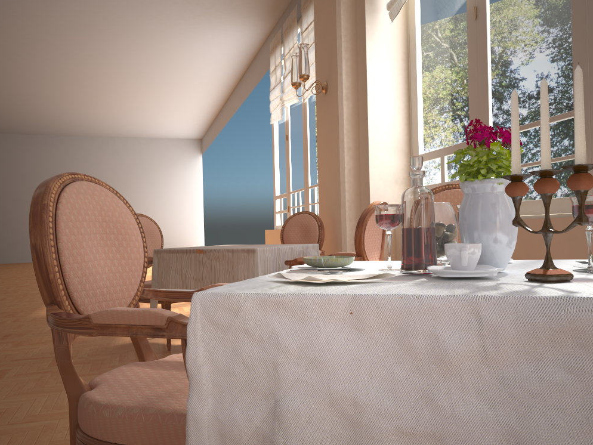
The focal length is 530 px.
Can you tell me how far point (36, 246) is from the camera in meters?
1.16

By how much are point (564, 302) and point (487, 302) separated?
0.29ft

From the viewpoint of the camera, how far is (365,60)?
13.1 ft

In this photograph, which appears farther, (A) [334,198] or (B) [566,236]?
(A) [334,198]

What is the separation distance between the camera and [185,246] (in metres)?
17.9

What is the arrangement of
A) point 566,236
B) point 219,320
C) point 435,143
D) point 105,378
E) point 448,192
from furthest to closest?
point 435,143 > point 566,236 > point 448,192 > point 105,378 > point 219,320

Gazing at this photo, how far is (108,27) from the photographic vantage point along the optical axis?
8254 millimetres

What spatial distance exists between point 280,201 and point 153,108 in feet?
23.5

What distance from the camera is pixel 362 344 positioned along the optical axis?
28.6 inches

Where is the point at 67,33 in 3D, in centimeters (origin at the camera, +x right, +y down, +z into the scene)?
(-364, -300, 845)

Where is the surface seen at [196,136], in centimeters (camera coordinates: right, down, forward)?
(-333, -285, 1770)

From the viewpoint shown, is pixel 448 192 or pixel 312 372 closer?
pixel 312 372

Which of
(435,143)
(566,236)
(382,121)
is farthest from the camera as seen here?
(382,121)

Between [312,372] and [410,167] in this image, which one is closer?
[312,372]

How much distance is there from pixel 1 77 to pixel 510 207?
11905mm

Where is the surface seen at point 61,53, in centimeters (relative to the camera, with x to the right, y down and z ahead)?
(-414, -297, 937)

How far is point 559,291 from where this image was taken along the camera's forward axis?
0.70 metres

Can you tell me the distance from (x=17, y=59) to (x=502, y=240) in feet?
35.0

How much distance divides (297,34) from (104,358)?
5.00 m

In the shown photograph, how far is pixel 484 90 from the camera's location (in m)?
3.19

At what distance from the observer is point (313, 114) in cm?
633

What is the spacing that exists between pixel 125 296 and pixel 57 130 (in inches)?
651

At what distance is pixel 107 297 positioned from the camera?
132 cm
